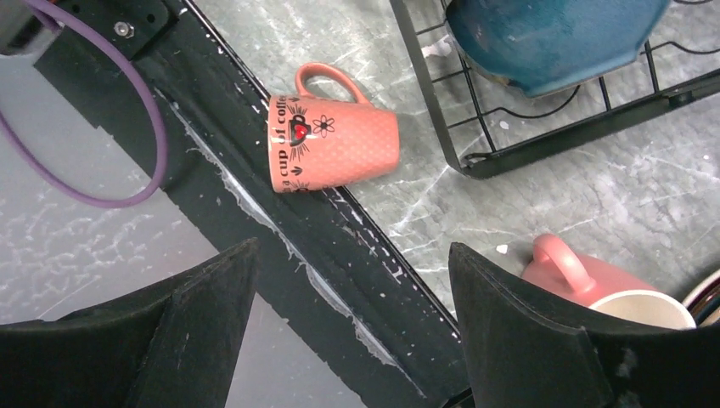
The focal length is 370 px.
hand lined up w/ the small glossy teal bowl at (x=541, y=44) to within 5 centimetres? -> No
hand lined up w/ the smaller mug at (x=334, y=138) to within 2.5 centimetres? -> No
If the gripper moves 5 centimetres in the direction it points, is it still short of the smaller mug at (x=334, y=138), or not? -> Yes
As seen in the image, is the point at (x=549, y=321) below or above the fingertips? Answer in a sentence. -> The point at (x=549, y=321) appears below the fingertips in the image.
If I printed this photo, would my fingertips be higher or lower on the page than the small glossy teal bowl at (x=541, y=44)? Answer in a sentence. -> In the photo, the fingertips appear lower than the small glossy teal bowl at (x=541, y=44).
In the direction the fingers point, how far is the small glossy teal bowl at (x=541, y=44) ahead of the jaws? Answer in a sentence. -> To be level with the small glossy teal bowl at (x=541, y=44), the gripper must still advance 0.10 metres.
